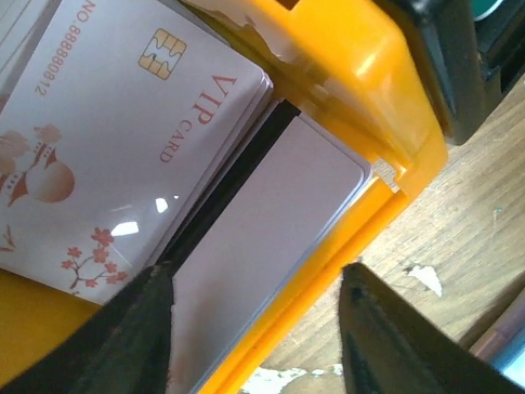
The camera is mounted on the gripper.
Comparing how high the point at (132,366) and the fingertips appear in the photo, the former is lower.
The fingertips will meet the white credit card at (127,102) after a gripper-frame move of 34 mm left, 32 mm up and 34 mm forward.
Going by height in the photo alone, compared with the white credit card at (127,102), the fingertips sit lower.
